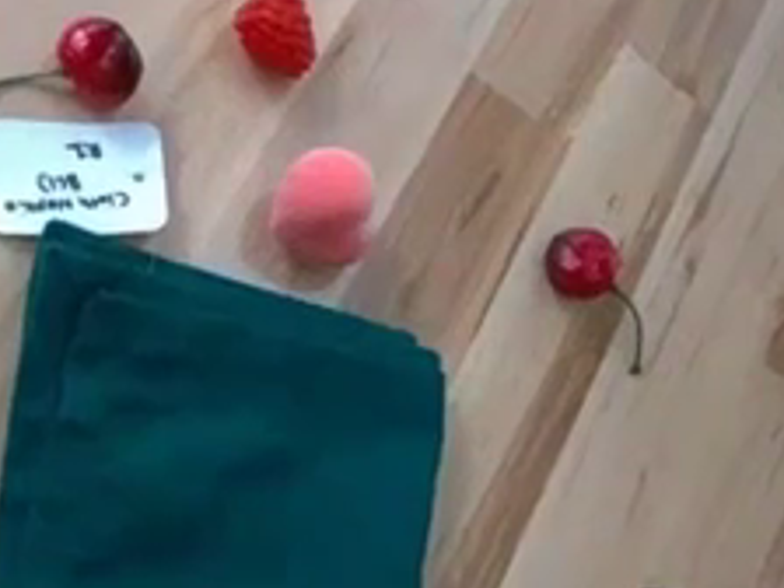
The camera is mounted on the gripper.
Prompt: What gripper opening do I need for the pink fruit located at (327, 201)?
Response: 2.9 cm

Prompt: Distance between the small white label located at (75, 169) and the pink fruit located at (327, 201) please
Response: 7.3 cm

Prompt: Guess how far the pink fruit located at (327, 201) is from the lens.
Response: 32.5 cm

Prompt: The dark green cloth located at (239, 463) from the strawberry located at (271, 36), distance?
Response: 12.9 cm

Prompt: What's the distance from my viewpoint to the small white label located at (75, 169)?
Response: 32.4 cm

